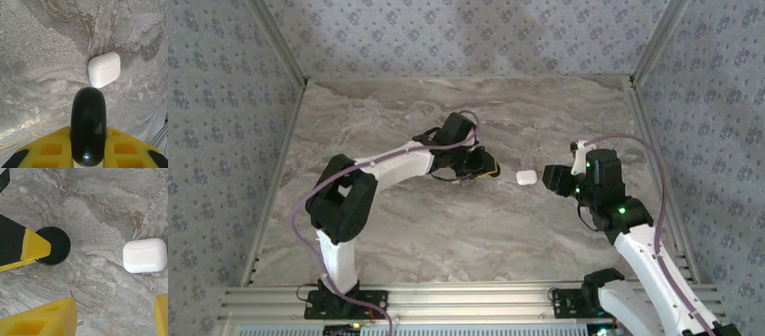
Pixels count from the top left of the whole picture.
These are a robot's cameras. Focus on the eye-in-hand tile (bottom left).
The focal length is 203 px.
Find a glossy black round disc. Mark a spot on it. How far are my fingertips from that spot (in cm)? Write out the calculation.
Where the fingertips would meet: at (115, 306), depth ≈ 9.3 cm
Glossy black round disc: at (54, 245), depth ≈ 24.7 cm
Ahead = object depth - fingertip depth = 24.7 - 9.3 = 15.4 cm
Right of the fingertips ≈ -7.2 cm
Down from the fingertips ≈ -1.6 cm
Total distance = sqrt(ahead^2 + right^2 + down^2) = sqrt(15.4^2 + (-7.2)^2 + (-1.6)^2) = 17.1 cm
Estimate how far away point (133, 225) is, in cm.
31.0
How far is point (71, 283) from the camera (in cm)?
31.3
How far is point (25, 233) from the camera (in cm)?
21.4
